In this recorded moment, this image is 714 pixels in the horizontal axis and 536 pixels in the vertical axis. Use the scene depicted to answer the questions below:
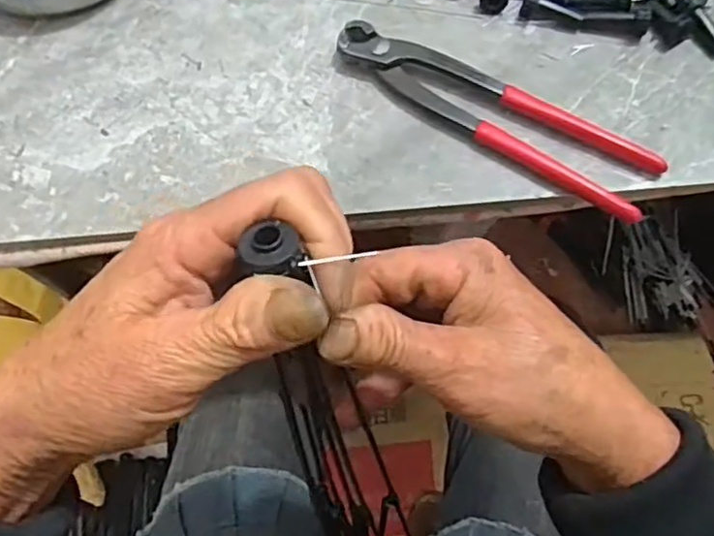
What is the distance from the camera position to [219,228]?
8.01 inches

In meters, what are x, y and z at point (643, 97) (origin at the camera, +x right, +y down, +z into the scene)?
(0.173, -0.103, 0.381)

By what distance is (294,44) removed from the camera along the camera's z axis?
409 mm

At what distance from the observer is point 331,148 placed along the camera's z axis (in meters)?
0.38

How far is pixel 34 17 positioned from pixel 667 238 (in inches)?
39.53

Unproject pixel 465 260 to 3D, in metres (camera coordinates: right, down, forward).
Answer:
(0.040, -0.003, 0.237)

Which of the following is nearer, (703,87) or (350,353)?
(350,353)

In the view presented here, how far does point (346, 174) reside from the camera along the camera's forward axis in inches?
14.77

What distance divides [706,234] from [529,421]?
94.2 centimetres

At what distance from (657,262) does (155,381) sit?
1.09 m

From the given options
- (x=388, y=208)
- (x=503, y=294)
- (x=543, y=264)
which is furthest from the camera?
(x=543, y=264)

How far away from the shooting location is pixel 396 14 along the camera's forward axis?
41.0cm

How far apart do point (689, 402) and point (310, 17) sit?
3.186 feet

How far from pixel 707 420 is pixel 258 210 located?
1.09 metres

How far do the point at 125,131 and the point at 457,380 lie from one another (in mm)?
270

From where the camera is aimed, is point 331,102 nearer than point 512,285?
No

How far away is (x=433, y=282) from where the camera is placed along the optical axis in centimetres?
23.9

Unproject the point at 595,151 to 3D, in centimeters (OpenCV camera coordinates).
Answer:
(13.8, -6.7, 36.7)

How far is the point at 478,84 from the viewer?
37.8 centimetres

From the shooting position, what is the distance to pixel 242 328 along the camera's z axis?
194mm

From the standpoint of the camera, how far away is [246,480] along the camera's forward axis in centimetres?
51.5

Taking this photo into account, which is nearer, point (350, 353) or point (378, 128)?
point (350, 353)

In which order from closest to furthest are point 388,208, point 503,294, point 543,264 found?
1. point 503,294
2. point 388,208
3. point 543,264
